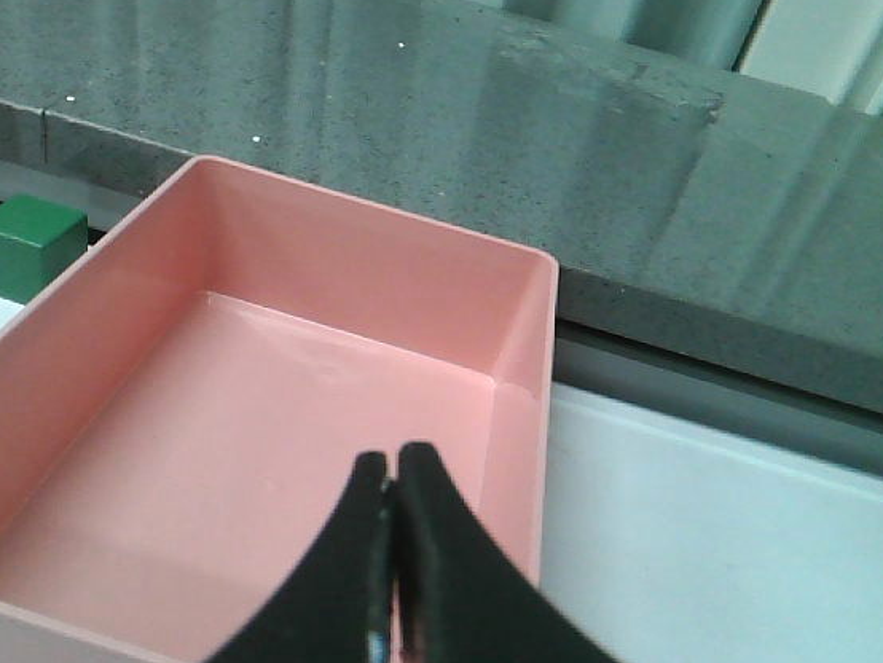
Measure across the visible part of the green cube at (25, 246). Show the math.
Physical size: about 6.5 cm
Opposite edges: (10, 298), (39, 200)
Apparent size = sqrt((39 - 10)^2 + (298 - 200)^2) = 102 px
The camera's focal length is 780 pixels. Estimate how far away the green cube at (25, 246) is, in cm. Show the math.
Distance from the camera = focal length * physical size / apparent size = 780 * 6.5 / 102 = 49.7 cm
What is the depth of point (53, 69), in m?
0.577
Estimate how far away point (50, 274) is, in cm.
49.4
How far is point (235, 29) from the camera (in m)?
0.739
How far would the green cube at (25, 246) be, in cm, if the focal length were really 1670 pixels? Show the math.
Distance from the camera = focal length * physical size / apparent size = 1670 * 6.5 / 102 = 106.4 cm
